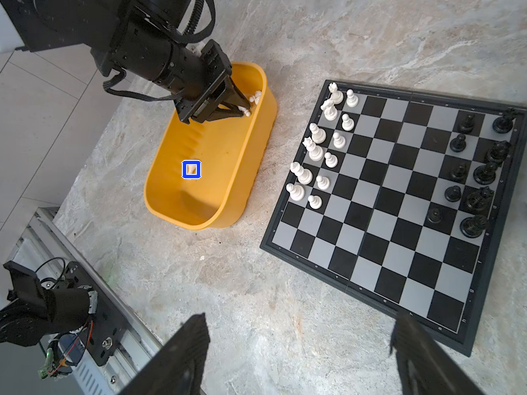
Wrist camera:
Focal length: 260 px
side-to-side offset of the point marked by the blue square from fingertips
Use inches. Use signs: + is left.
7.2
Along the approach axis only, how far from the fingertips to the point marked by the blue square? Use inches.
14.0
